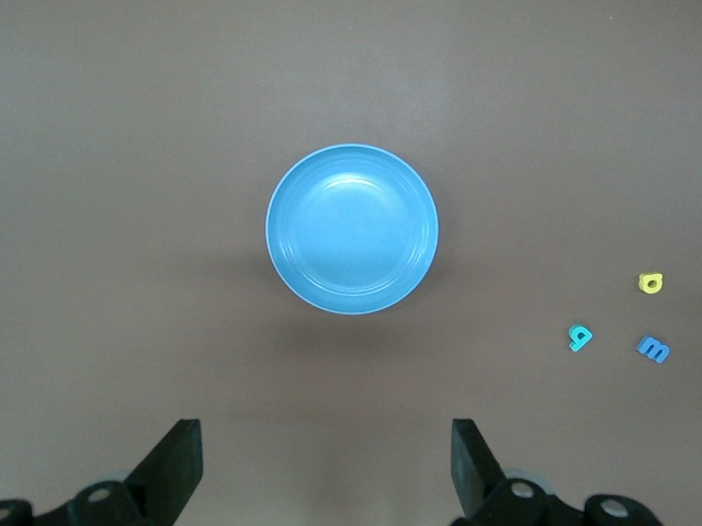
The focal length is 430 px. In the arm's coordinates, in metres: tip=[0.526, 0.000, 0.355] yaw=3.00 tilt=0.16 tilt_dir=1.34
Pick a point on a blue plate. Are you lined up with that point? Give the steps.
Blue plate: pixel (352, 224)
Going straight down, the gripper lands at: (349, 246)
Error right in the image ≈ 0.004 m
Error up in the image ≈ 0.027 m
Image right, in the arm's axes = (cos(yaw), sin(yaw)) = (cos(3.00), sin(3.00)) = (-0.990, 0.141)
Image up, in the arm's axes = (-sin(yaw), cos(yaw)) = (-0.141, -0.990)
Move = error right × image right + error up × image up = 0.004 × (-0.990, 0.141) + 0.027 × (-0.141, -0.990) = (-0.008, -0.026) m
Target = tip + move = (0.526, 0.000) + (-0.008, -0.026) = (0.518, -0.026) m
Distance to move = √((-0.008)² + (-0.026)²) = 0.027 m
Lined up (within 0.02 m)? 0.027 ≥ 0.02, so no
